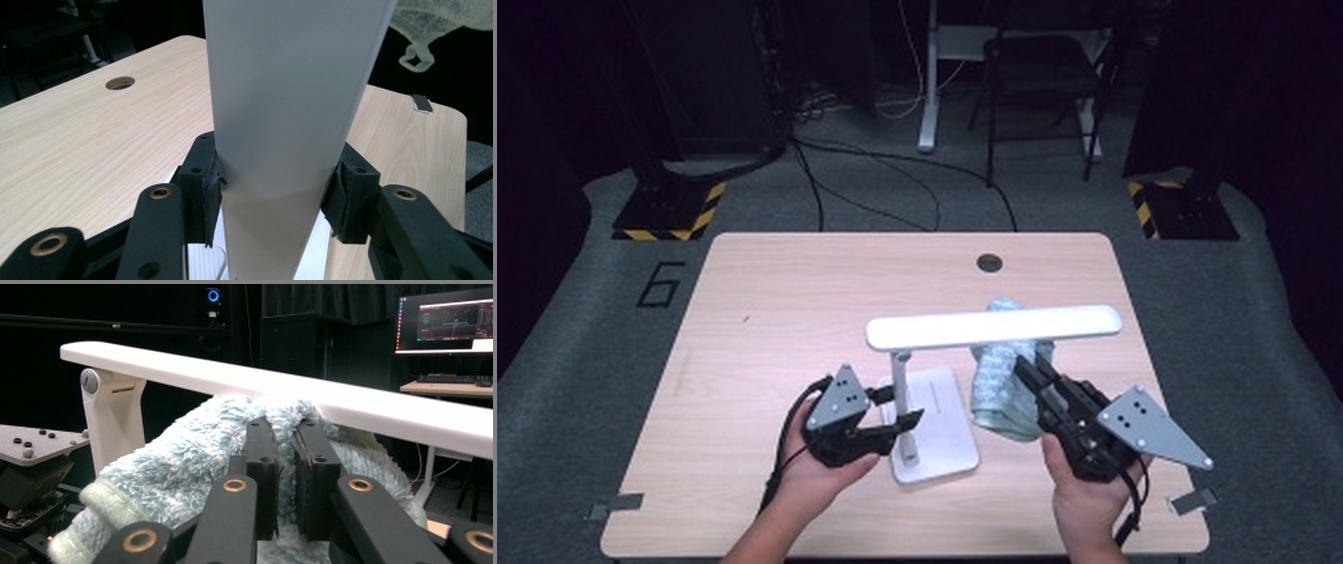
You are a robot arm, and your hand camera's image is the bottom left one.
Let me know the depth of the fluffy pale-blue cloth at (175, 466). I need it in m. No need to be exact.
0.09 meters
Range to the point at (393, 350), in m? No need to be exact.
1.75 meters
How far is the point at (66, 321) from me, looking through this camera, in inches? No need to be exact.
44 inches
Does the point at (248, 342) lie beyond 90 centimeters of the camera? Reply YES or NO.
YES
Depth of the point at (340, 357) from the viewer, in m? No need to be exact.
2.21 meters
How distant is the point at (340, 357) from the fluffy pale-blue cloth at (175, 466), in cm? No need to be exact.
231 centimeters
